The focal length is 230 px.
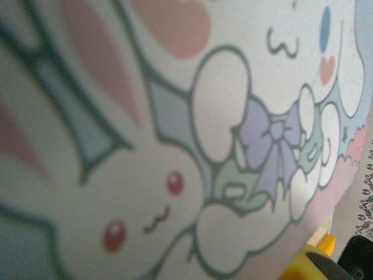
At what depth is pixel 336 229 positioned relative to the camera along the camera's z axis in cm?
54.1

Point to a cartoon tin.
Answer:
[192, 146]

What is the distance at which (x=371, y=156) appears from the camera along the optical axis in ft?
1.745

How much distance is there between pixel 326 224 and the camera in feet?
1.514

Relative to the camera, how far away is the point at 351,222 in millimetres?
527

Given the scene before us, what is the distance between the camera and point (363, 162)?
1.767 feet

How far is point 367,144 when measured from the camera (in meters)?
0.543
